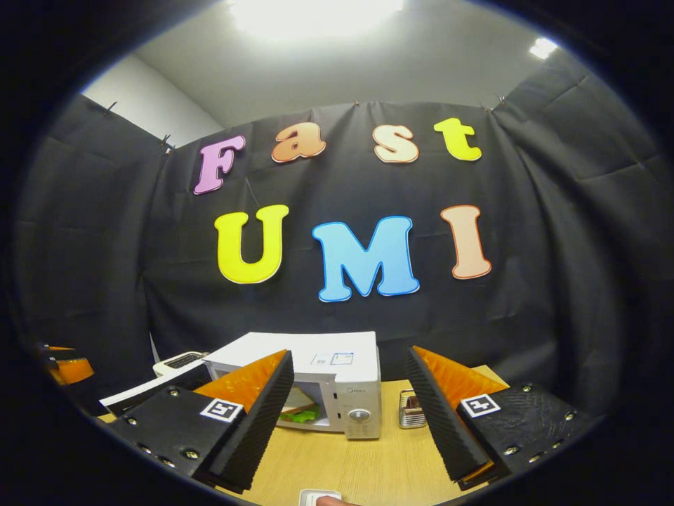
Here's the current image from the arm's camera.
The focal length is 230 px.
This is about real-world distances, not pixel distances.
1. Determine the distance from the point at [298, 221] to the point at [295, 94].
I'd say 64.8 inches.
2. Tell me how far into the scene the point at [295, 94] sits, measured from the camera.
Depth: 58.1 inches.
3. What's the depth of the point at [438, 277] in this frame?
Estimated at 26.8 inches.
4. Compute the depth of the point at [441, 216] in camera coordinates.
The point at [441, 216] sits about 27.8 inches away.
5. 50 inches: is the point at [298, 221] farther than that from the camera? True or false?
false
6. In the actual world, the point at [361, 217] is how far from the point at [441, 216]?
Best guess: 11.1 inches.
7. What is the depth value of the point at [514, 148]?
25.8 inches or so.
